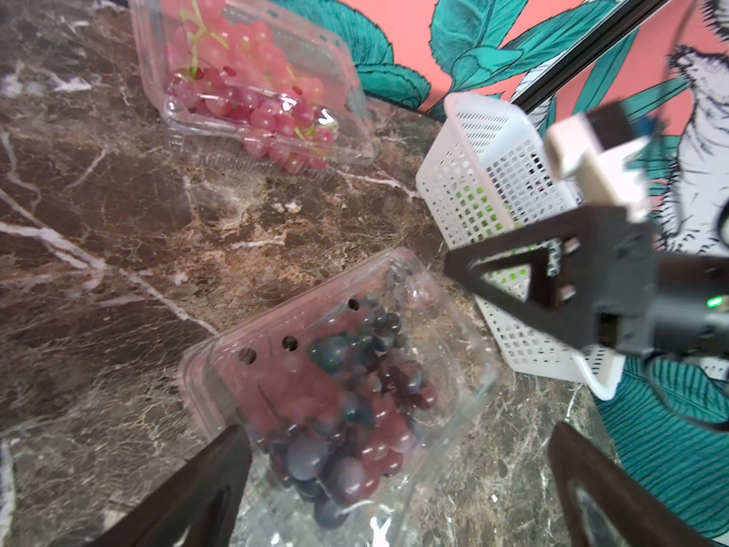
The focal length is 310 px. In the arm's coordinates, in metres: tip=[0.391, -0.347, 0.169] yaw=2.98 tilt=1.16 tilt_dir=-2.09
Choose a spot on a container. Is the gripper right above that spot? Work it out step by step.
Container: at (253, 84)
Spot straight below the gripper: (248, 456)
Offset right in the picture ≈ -0.070 m
Offset up in the picture ≈ 0.214 m
Picture right, in the arm's axes = (cos(yaw), sin(yaw)) = (cos(2.98), sin(2.98)) = (-0.987, 0.161)
Picture up, in the arm's axes = (-sin(yaw), cos(yaw)) = (-0.161, -0.987)
Move = offset right · picture right + offset up · picture up = -0.070 · (-0.987, 0.161) + 0.214 · (-0.161, -0.987) = (0.035, -0.222) m
Goal = tip + move = (0.391, -0.347) + (0.035, -0.222) = (0.426, -0.569) m
Distance to move = √(0.035² + (-0.222)²) = 0.225 m
Lined up (within 0.02 m)? 0.225 ≥ 0.02, so no
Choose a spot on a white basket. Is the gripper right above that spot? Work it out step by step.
White basket: at (487, 188)
Spot straight below the gripper: (248, 456)
Offset right in the picture ≈ 0.156 m
Offset up in the picture ≈ 0.227 m
Picture right, in the arm's axes = (cos(yaw), sin(yaw)) = (cos(2.98), sin(2.98)) = (-0.987, 0.161)
Picture up, in the arm's axes = (-sin(yaw), cos(yaw)) = (-0.161, -0.987)
Move = offset right · picture right + offset up · picture up = 0.156 · (-0.987, 0.161) + 0.227 · (-0.161, -0.987) = (-0.191, -0.199) m
Goal = tip + move = (0.391, -0.347) + (-0.191, -0.199) = (0.200, -0.546) m
Distance to move = √((-0.191)² + (-0.199)²) = 0.276 m
Lined up (within 0.02 m)? 0.276 ≥ 0.02, so no
